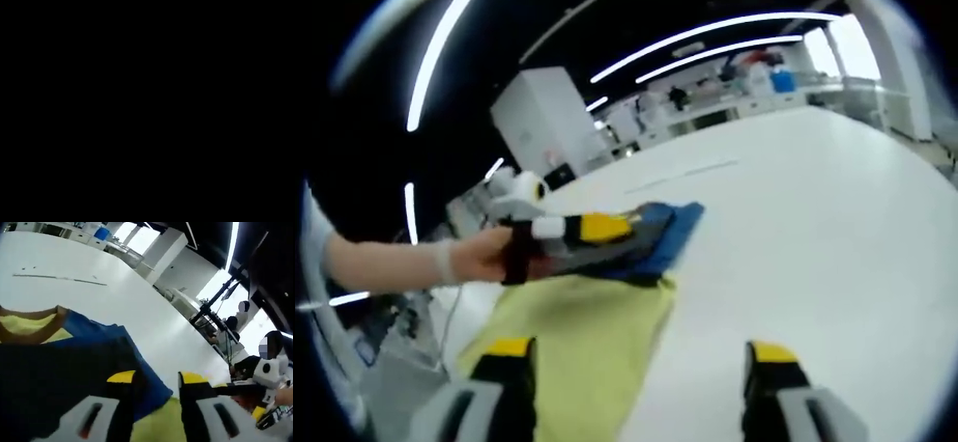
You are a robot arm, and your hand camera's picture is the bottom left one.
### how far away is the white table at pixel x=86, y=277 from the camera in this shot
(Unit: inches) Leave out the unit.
10.7

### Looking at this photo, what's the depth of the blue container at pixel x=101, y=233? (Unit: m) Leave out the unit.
1.542

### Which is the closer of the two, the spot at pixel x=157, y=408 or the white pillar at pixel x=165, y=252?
spot at pixel x=157, y=408

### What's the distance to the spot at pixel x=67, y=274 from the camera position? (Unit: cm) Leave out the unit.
22.0

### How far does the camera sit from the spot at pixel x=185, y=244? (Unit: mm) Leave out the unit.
3563

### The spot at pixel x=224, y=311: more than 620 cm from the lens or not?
No

